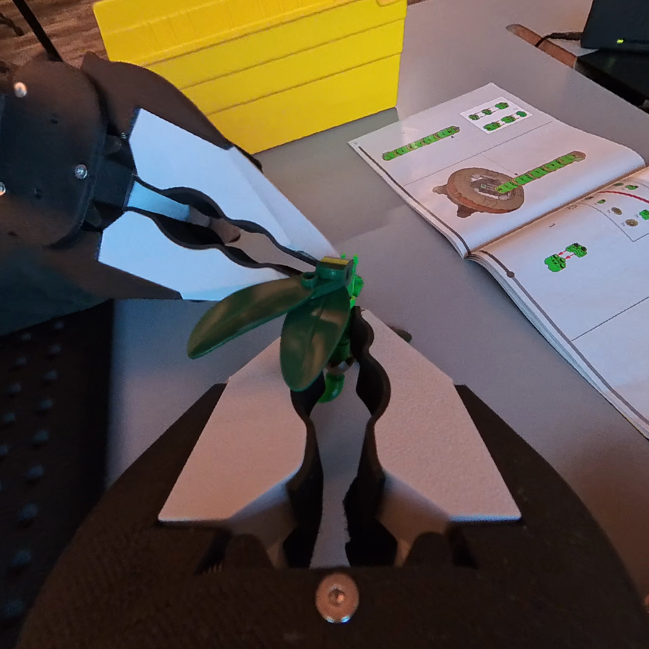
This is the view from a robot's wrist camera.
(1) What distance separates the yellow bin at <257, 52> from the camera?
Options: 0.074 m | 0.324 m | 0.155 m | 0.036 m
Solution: 0.324 m
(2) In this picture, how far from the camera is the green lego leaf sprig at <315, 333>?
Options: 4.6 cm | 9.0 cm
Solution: 9.0 cm
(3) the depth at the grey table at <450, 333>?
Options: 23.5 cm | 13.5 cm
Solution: 23.5 cm
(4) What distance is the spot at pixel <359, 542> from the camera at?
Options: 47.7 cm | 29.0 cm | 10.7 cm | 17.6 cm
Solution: 17.6 cm
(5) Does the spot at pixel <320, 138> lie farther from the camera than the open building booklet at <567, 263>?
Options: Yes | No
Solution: Yes
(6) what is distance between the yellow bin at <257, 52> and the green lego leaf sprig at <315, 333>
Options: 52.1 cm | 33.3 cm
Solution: 33.3 cm
